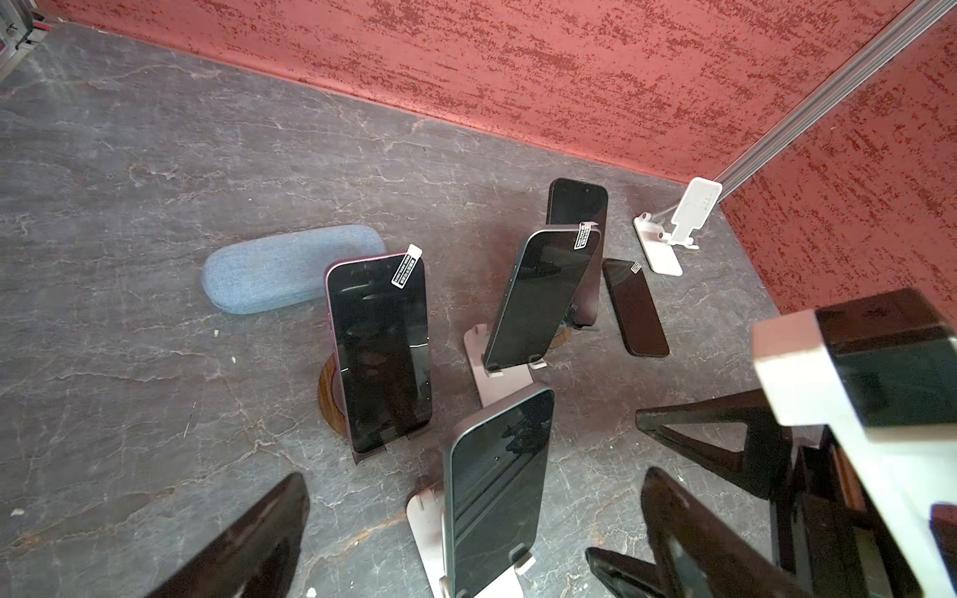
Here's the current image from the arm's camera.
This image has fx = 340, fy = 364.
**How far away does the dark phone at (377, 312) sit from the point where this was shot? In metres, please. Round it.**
The dark phone at (377, 312) sits about 0.24 m away.

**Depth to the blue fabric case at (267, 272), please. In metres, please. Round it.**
It's about 0.31 m away.

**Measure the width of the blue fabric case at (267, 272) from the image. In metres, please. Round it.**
Maybe 0.06 m.

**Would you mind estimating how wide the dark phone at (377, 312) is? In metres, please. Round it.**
Around 0.07 m, I'd say.

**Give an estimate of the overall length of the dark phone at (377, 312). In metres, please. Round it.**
Probably 0.14 m.

